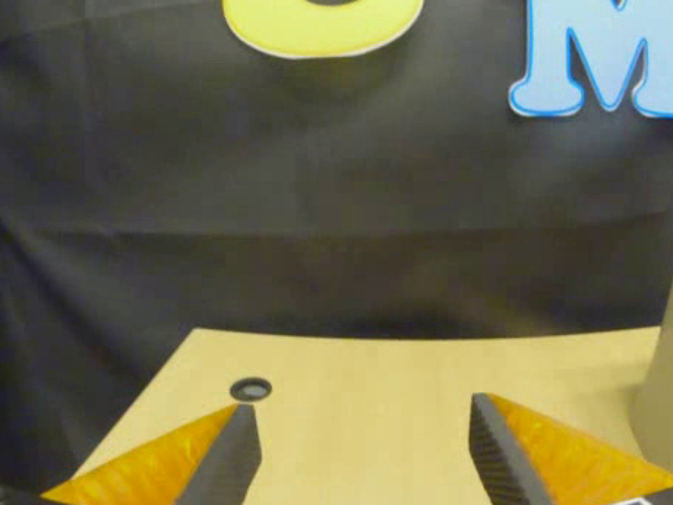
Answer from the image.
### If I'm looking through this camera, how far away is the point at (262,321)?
Somewhere near 84.0 centimeters.

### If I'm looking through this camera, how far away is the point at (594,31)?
Somewhere near 62.0 centimeters.

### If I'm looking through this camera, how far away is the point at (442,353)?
Somewhere near 67.9 centimeters.

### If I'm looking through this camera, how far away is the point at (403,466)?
Somewhere near 47.2 centimeters.

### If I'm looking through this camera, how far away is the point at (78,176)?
Somewhere near 76.3 centimeters.

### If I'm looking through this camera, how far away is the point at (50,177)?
Somewhere near 76.5 centimeters.

